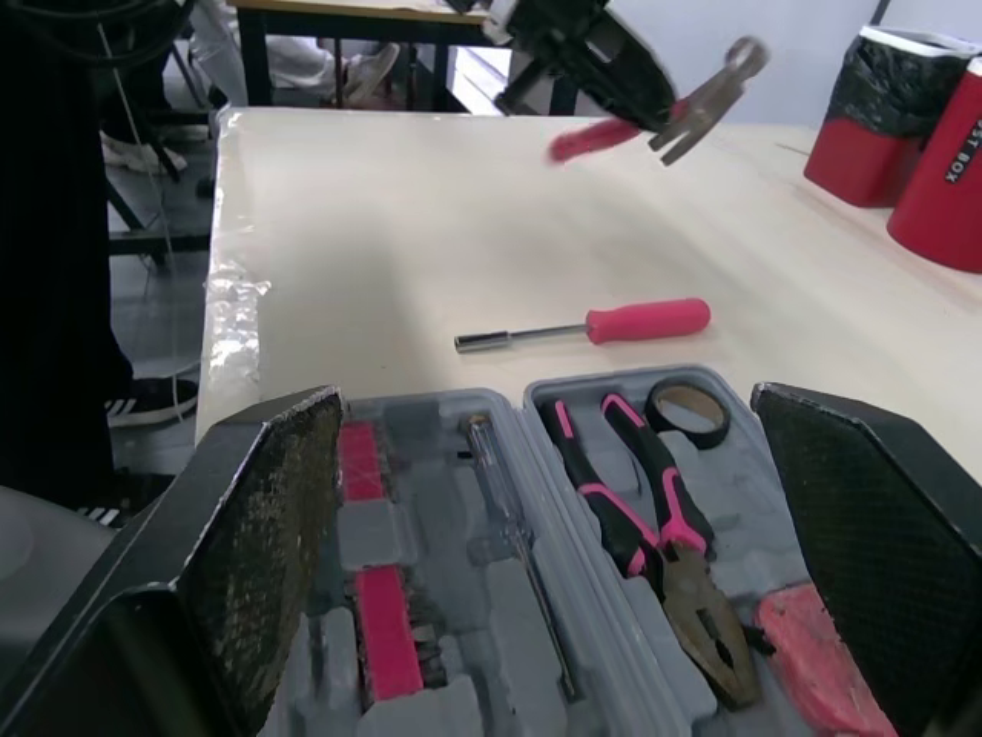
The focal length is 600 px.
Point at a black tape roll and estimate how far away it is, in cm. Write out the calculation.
Position in the image: (680, 392)
Edges: (649, 395), (727, 429)
Span in the image = sqrt((727 - 649)^2 + (429 - 395)^2) = 85 px
Actual span ≈ 4.1 cm
Depth = focal length * actual span / span in the image = 600 * 4.1 / 85 = 28.9 cm
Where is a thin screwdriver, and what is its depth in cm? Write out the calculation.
Position in the image: (646, 321)
Edges: (454, 345), (709, 313)
Span in the image = sqrt((709 - 454)^2 + (345 - 313)^2) = 257 px
Actual span ≈ 16.2 cm
Depth = focal length * actual span / span in the image = 600 * 16.2 / 257 = 37.8 cm
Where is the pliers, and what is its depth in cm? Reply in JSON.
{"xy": [666, 556], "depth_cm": 24.0}
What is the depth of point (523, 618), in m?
0.217
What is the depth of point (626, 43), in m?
0.308
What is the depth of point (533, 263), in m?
0.440
